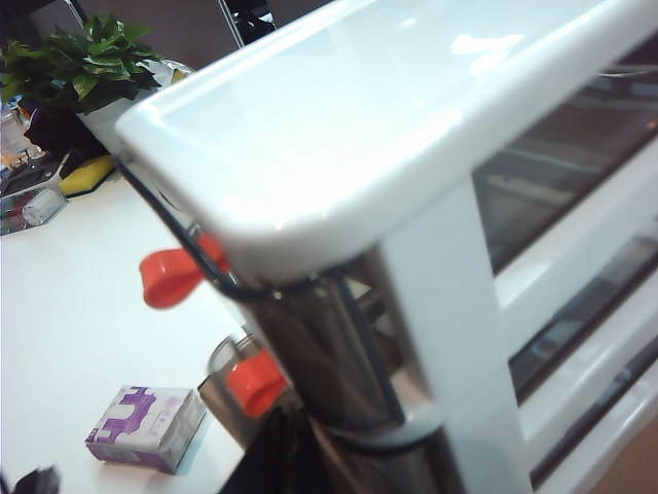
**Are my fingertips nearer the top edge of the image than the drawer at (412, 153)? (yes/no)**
no

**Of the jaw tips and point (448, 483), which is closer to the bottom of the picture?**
point (448, 483)

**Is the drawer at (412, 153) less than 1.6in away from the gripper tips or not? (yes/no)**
no

